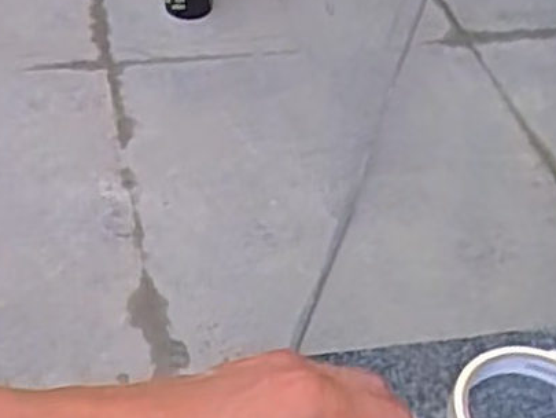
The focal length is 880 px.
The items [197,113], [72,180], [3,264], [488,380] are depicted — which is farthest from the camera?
[197,113]

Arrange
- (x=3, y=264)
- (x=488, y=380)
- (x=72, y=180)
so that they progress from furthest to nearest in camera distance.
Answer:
(x=72, y=180), (x=3, y=264), (x=488, y=380)

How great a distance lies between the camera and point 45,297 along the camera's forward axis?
107.0 cm

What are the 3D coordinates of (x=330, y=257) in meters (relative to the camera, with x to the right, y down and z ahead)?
(0.067, 0.065, 1.191)

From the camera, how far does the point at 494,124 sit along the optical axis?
145.6 cm

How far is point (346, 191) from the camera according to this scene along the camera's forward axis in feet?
4.208

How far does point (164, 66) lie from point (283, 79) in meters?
0.202

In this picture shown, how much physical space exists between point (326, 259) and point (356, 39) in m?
0.507

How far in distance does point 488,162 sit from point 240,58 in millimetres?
436

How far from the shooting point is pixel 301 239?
120.7 cm

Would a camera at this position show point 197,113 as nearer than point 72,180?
No

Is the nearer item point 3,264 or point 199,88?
point 3,264

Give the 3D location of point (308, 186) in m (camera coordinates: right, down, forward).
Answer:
(0.042, -0.033, 1.289)

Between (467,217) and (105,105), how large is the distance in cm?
56.1

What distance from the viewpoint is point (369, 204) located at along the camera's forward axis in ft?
4.163

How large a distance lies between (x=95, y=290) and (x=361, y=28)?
0.729 meters

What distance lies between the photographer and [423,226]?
125.1 cm

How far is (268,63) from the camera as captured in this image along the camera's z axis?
150.9 centimetres

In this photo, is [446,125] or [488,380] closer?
[488,380]

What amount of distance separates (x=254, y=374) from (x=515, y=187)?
103.5cm

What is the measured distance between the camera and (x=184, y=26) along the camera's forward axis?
157.7 centimetres

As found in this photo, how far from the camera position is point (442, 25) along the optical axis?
67.00 inches

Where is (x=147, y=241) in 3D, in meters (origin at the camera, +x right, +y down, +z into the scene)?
(-0.173, 0.043, 1.155)
